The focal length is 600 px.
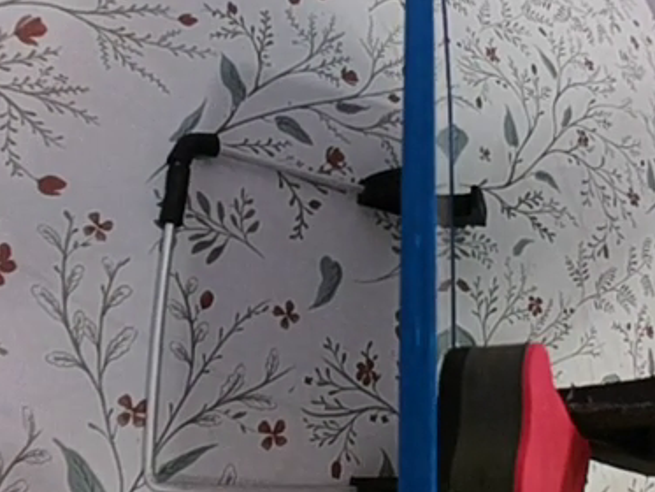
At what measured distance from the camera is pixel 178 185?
0.257 meters

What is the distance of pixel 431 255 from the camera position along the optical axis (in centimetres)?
9.3

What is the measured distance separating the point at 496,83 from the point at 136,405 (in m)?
0.312

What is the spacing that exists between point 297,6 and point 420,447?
28.9 centimetres

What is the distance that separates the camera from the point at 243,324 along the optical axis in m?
0.261

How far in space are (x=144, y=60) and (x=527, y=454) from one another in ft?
0.790

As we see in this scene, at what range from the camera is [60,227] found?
22.9 cm

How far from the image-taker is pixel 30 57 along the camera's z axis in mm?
236

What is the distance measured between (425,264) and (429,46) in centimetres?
4.1

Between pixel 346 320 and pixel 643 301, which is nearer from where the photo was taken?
pixel 346 320

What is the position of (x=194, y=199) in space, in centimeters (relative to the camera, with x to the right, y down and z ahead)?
(-6.0, -2.0, 26.3)

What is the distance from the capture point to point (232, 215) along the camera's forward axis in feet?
0.889

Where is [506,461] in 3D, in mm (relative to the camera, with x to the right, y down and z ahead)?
(30, 38, 97)

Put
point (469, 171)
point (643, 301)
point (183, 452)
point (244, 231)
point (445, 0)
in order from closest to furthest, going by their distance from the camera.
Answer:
point (183, 452) < point (244, 231) < point (469, 171) < point (445, 0) < point (643, 301)

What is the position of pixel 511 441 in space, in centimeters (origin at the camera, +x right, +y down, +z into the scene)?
(3.2, 3.5, 9.9)

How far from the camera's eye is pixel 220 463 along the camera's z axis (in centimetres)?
23.9

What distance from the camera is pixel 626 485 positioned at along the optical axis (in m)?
0.363

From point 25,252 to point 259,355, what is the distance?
10.8 cm

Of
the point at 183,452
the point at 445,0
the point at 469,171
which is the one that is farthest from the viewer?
the point at 445,0

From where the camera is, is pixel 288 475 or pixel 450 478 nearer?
pixel 450 478

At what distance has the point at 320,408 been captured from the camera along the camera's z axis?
26.8cm

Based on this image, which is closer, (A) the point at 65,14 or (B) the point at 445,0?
(A) the point at 65,14

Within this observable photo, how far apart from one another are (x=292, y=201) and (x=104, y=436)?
5.48 inches
